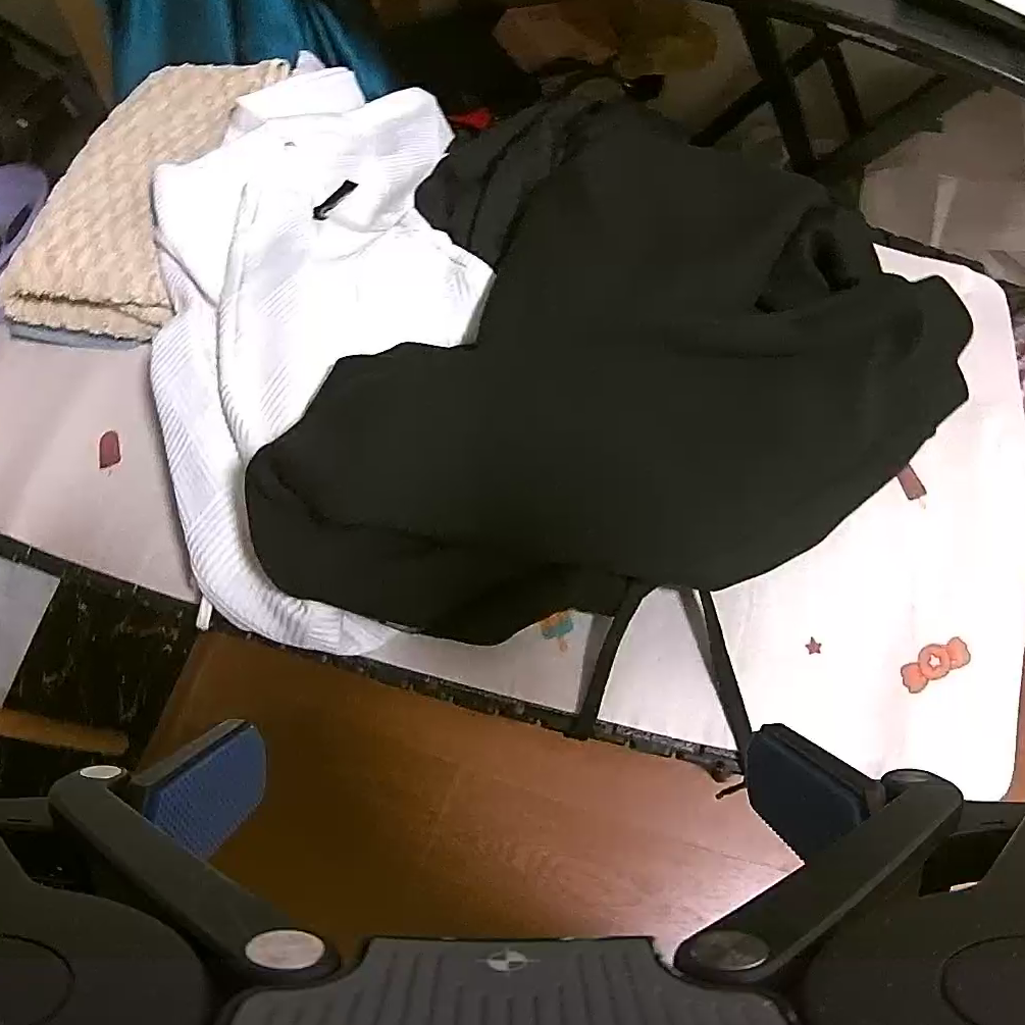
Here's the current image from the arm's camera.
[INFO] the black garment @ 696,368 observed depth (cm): 50.0
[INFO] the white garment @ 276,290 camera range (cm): 53.5
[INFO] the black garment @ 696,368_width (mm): 260
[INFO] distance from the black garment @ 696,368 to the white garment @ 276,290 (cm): 31.3
